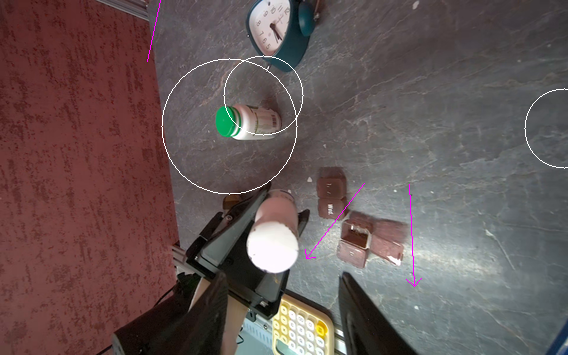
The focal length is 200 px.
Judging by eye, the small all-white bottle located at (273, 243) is twelve centimetres from the camera.
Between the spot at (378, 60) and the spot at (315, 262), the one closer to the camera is the spot at (378, 60).
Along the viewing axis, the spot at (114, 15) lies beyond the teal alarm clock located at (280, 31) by thirty centimetres.
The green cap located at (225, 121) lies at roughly twenty-eight centimetres from the camera.
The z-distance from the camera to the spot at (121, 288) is sixty centimetres.
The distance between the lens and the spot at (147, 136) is sixty-five centimetres.
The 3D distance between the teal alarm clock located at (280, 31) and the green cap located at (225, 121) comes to fourteen centimetres.
